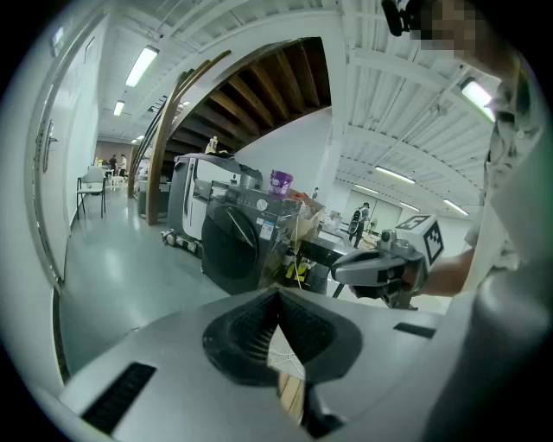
**Determine whether the spot at 165,152 is positioned farther from the camera than the spot at 371,188. Reply YES or NO.**
NO

**depth of the spot at 358,134
Use m.**
about 2.13 metres

**Let me know the depth of the spot at 257,139. Use m.**
about 2.27 metres

**how far the spot at 165,152 from the spot at 357,184
Use m.**
about 6.22 metres

**What is the direct line distance between the spot at 257,139 and the spot at 358,134 in m?**
about 2.08 metres

